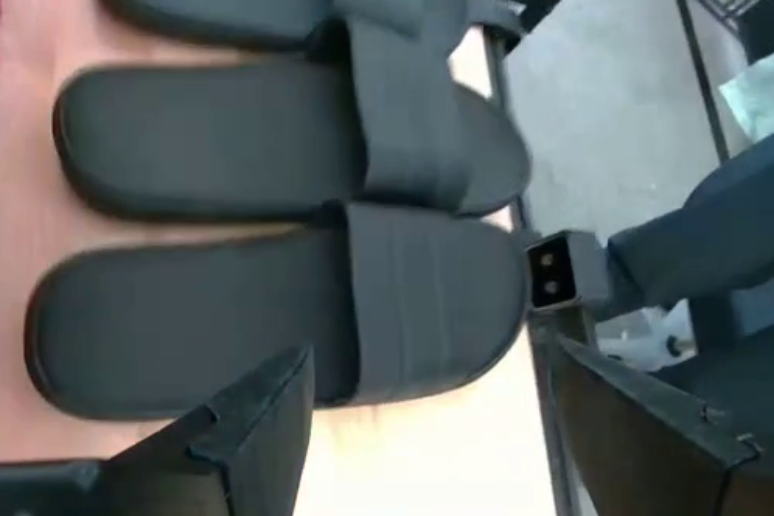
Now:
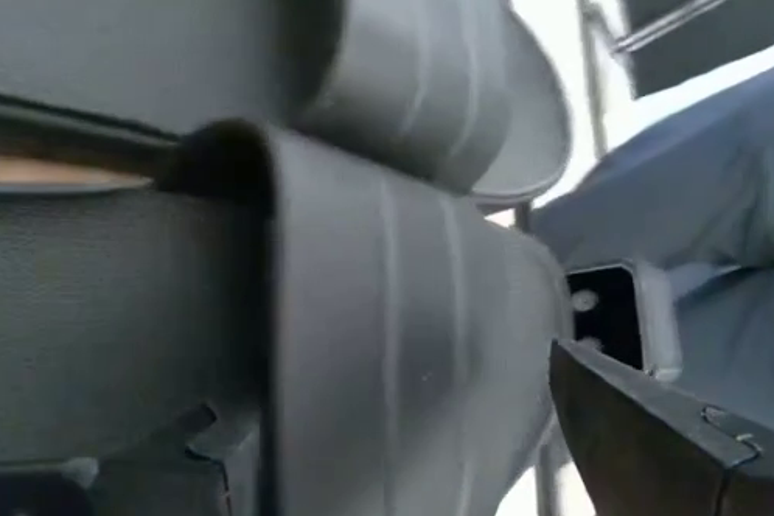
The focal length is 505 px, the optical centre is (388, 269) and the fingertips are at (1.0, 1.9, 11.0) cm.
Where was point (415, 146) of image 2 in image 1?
[415, 195]
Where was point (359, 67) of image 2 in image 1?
[379, 167]
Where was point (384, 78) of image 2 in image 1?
[391, 169]
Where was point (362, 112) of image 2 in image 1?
[385, 186]
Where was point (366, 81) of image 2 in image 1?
[383, 172]
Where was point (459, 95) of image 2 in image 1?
[433, 169]
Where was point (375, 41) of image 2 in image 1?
[384, 156]
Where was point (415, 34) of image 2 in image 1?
[404, 148]
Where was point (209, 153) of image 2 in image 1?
[324, 212]
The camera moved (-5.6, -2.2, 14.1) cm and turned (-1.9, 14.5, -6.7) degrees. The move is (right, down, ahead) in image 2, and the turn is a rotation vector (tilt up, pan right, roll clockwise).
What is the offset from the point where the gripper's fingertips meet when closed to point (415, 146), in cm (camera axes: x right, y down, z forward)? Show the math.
In image 1: (415, 195)
Lens distortion: small
Without the rotation = (415, 195) rotated by (1.9, -14.5, 6.7) degrees = (296, 173)
Parallax in x = 296 − 415 = -119 px
Pixels from centre = 296 − 388 = -92 px
Depth = (focal length × move right − pixels from centre × move ahead) / parallax = (505 × (-5.6) − (-92) × 14.1) / (-119) = (-2828 − (-1297.2)) / (-119) = -1530.8 / (-119) = 12.9 cm
Right of the camera = (x − centre x) × depth / focal length = (415 − 388) × 12.9 / 505 = 0.7 cm
Down from the camera = (y − centre y) × depth / focal length = (146 − 269) × 12.9 / 505 = -3.1 cm
From the fingertips = (right, down, depth) − fingertips = (0.7, -3.1, 12.9) − (1.0, 1.9, 11.0) = (-0.3, -5.0, 1.9) cm
Is that point where the fingertips would close? no
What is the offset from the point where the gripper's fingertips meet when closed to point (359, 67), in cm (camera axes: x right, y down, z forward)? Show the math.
In image 1: (379, 167)
Lens distortion: small
Without the rotation = (379, 167) rotated by (1.9, -14.5, 6.7) degrees = (261, 137)
Parallax in x = 261 − 359 = -98 px
Pixels from centre = 261 − 388 = -127 px
Depth = (focal length × move right − pixels from centre × move ahead) / parallax = (505 × (-5.6) − (-127) × 14.1) / (-98) = (-2828 − (-1790.7)) / (-98) = -1037.3 / (-98) = 10.6 cm
Right of the camera = (x − centre x) × depth / focal length = (359 − 388) × 10.6 / 505 = -0.6 cm
Down from the camera = (y − centre y) × depth / focal length = (67 − 269) × 10.6 / 505 = -4.2 cm
From the fingertips = (right, down, depth) − fingertips = (-0.6, -4.2, 10.6) − (1.0, 1.9, 11.0) = (-1.6, -6.1, -0.4) cm
Is that point where the fingertips would close? no
